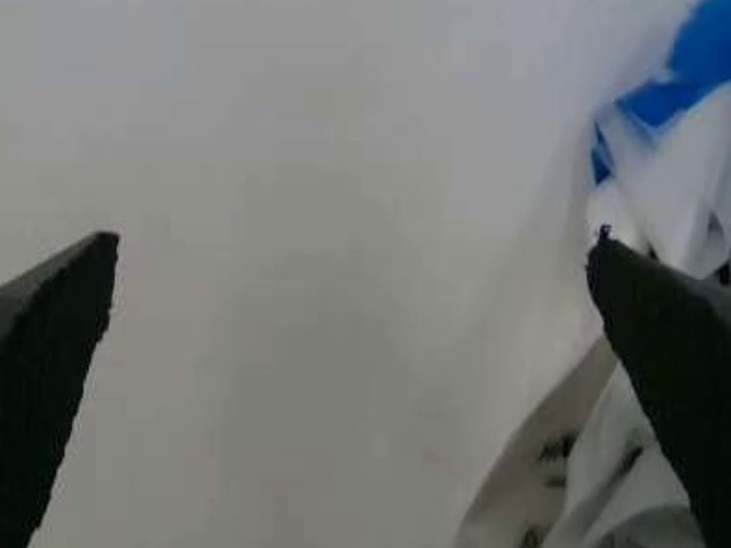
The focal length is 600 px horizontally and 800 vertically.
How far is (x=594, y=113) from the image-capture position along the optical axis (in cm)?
41.5

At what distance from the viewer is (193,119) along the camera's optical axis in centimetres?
40.8

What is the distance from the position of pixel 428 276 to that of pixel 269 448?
162 millimetres

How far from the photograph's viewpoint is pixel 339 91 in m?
0.407

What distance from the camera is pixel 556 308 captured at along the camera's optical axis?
44.7 cm

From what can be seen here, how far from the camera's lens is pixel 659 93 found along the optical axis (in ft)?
1.247

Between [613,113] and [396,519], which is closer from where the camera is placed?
[613,113]

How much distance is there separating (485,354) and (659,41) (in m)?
0.193

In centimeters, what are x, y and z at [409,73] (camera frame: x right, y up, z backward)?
(2.9, 10.1, -40.6)

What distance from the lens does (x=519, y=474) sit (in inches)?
16.29

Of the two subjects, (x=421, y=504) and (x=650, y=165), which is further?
(x=421, y=504)

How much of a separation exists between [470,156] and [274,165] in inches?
5.33

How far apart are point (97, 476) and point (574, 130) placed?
0.415m

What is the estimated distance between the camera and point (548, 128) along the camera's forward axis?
0.418 meters

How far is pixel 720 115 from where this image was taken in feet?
1.152

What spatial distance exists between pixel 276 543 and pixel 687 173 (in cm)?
35.6

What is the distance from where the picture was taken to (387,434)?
47.2 cm

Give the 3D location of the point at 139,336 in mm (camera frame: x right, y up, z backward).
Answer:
(-173, -36, -446)

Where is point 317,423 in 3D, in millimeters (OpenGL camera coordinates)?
(-38, -86, -468)

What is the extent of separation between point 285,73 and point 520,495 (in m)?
0.263
